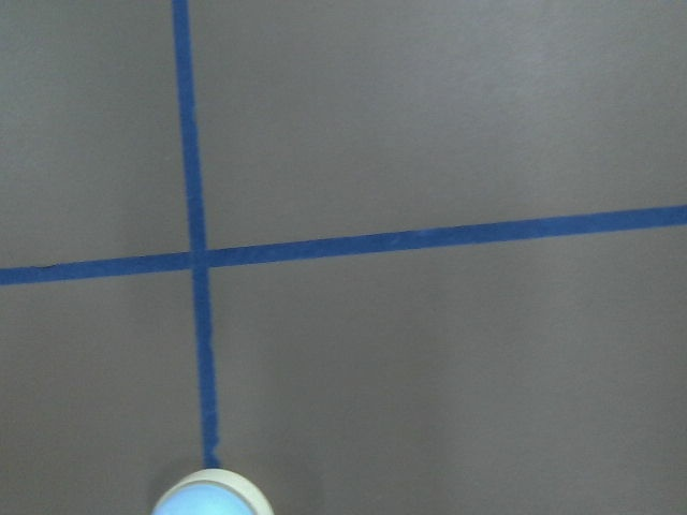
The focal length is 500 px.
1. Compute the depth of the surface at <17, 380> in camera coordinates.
11.5 inches
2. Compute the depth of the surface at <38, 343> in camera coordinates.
11.5 inches
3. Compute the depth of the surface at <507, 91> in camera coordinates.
10.4 inches
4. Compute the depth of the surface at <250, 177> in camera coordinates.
11.0 inches
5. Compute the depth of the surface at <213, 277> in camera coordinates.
11.0 inches
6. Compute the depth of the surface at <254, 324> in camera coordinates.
10.8 inches
